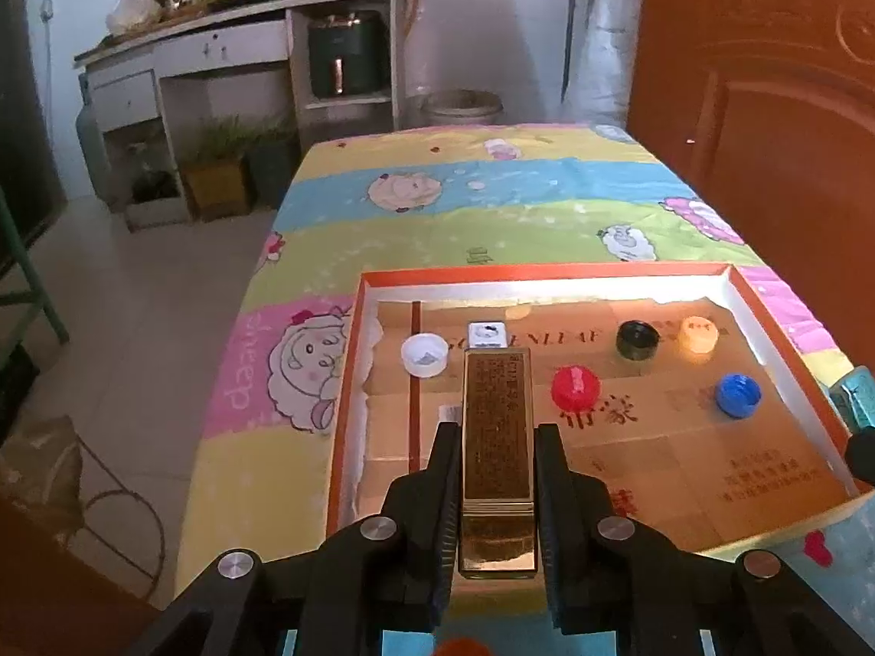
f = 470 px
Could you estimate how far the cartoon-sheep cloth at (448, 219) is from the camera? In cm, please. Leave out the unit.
46.4
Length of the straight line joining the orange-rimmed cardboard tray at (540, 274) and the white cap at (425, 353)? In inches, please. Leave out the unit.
4.2
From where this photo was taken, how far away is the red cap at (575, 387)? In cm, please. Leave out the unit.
28.2
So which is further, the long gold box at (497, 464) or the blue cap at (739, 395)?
blue cap
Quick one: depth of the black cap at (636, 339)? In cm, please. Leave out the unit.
32.0
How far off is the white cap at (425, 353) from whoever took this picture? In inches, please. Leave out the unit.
12.0
